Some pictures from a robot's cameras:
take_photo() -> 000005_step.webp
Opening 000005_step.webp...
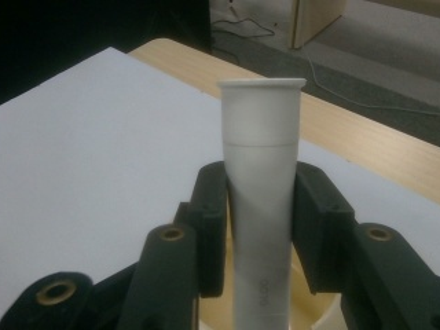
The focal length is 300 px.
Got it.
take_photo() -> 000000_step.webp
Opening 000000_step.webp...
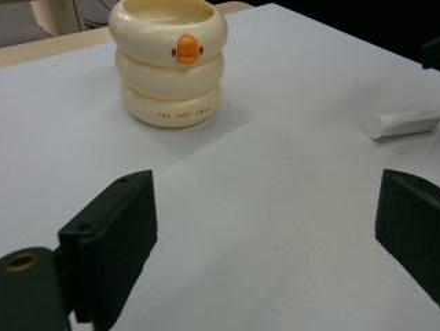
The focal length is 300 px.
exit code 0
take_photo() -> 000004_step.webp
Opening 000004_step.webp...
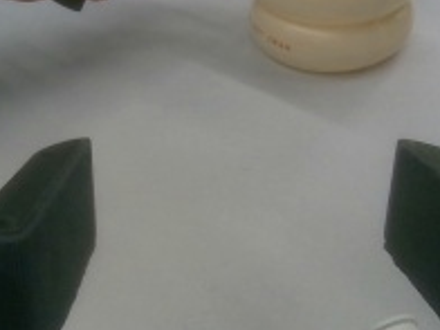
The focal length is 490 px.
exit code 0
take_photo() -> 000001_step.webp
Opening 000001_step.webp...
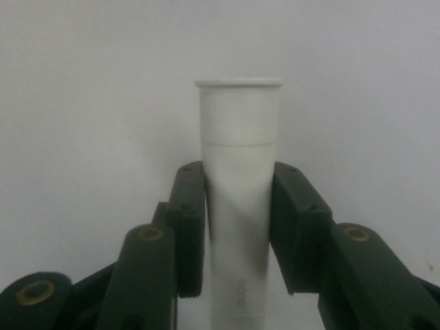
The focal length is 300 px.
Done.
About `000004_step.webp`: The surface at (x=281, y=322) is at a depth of 0.194 meters.
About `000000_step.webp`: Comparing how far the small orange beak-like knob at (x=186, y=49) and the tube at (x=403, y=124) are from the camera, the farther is the tube.
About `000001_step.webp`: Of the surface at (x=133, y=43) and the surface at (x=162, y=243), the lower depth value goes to the surface at (x=162, y=243).
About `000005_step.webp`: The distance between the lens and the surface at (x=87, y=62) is 0.462 meters.
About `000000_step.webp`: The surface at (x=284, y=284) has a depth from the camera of 0.198 meters.
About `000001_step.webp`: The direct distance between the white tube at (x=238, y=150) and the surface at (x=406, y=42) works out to 0.170 meters.
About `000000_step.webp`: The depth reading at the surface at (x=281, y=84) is 0.389 meters.
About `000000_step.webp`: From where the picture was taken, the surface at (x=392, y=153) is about 0.305 meters away.
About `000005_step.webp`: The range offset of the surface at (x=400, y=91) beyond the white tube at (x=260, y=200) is 1.418 meters.
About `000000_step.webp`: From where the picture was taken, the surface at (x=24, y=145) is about 0.275 meters away.
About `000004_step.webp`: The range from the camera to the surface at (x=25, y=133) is 0.284 meters.
